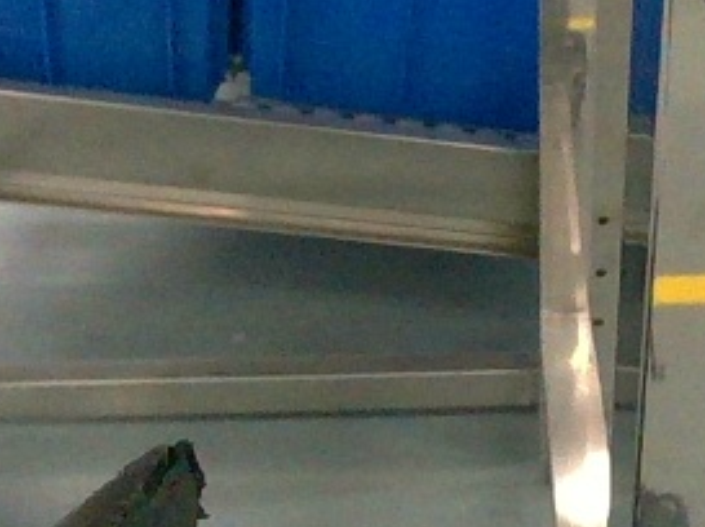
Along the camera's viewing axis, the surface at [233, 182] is 35.0 inches out.
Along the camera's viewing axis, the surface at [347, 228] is 35.6 inches out.
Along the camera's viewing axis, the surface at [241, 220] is 35.8 inches out.
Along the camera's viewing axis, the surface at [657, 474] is 8.5 inches out.
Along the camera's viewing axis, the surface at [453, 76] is 34.9 inches out.
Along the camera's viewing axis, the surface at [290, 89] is 35.6 inches out.
